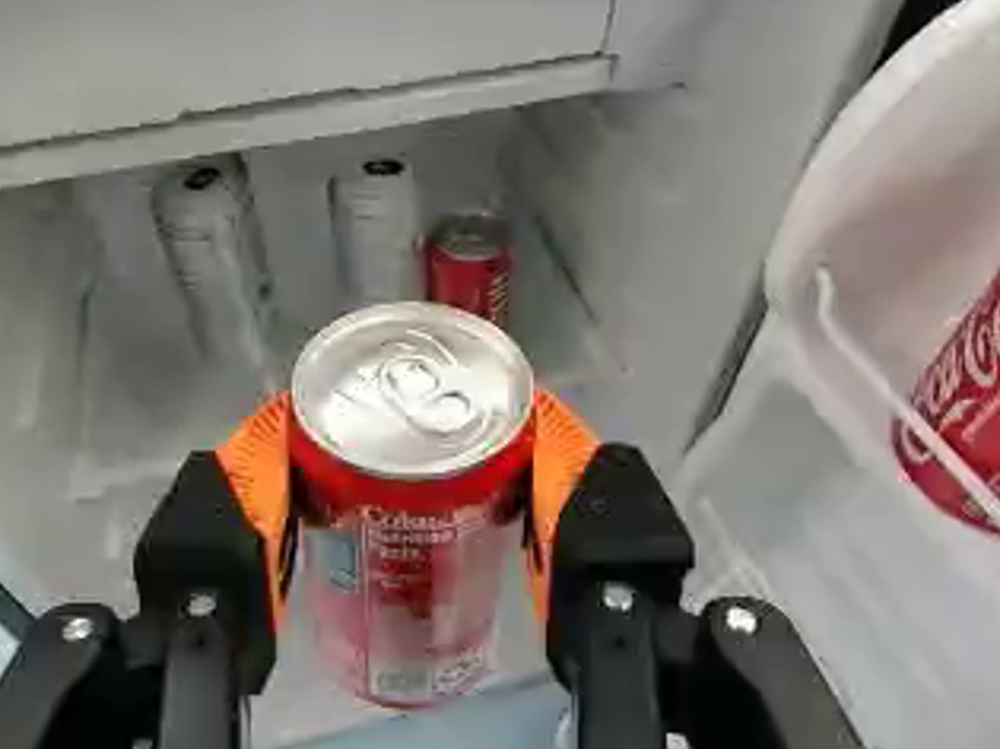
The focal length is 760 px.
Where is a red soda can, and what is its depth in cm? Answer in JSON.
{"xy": [468, 255], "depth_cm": 47.2}
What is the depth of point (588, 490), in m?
0.150
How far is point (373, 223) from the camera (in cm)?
44.4
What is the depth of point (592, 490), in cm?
14.9
